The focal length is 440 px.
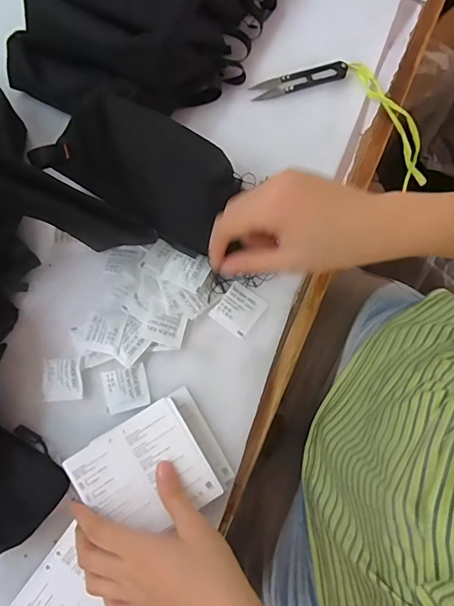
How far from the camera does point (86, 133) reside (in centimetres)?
40.2

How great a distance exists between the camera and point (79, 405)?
0.40 meters

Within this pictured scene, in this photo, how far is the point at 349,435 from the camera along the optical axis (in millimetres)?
399

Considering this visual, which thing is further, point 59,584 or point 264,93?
point 264,93

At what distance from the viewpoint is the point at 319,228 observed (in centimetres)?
30.5

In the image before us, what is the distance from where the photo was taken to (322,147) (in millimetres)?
456

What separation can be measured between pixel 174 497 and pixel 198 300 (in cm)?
16.9

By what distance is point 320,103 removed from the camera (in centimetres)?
45.6

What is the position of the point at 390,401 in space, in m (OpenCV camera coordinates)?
(0.140, 0.084, 0.375)

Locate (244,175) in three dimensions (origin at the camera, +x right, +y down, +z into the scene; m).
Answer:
(0.018, -0.127, 0.440)

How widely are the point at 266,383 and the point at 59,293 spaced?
21.7 cm

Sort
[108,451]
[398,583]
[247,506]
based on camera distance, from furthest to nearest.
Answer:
[247,506] → [108,451] → [398,583]

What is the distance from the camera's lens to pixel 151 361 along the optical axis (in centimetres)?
40.8

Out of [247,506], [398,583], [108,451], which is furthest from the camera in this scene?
[247,506]

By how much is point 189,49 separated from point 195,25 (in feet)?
0.09

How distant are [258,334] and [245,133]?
209mm

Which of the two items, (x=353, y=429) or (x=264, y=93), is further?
(x=264, y=93)

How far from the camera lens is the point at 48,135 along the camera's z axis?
1.525 ft

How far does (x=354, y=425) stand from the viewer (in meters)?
0.40

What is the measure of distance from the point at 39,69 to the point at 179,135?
0.17m

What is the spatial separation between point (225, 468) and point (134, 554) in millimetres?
102

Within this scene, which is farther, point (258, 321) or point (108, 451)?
point (258, 321)

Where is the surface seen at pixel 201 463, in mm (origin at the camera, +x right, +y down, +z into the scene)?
(-22, 133, 367)
